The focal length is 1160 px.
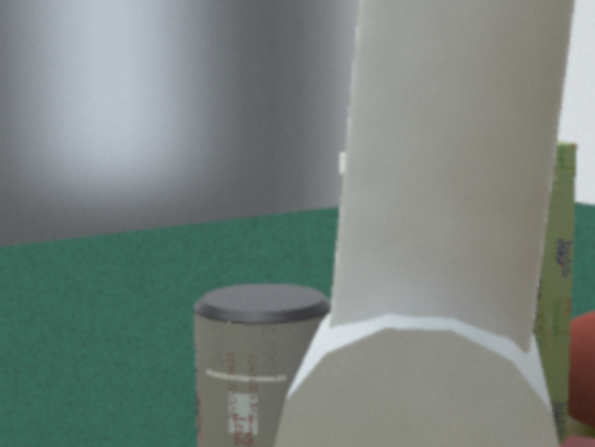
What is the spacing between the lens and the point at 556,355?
2.178ft

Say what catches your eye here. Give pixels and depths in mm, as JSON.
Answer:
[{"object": "can", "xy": [246, 413], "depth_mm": 528}]

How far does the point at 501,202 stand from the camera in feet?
1.11

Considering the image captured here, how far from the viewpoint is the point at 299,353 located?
528 mm

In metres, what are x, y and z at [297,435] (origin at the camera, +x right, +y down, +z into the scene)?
(0.000, 0.062, 0.339)

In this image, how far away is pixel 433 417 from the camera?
1.091 feet

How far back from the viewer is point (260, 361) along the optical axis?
0.52 metres

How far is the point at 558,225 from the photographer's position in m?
0.65

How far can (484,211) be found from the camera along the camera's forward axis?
337 millimetres

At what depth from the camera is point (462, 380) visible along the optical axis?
330 mm

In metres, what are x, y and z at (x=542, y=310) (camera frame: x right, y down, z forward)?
(0.138, 0.049, 0.655)
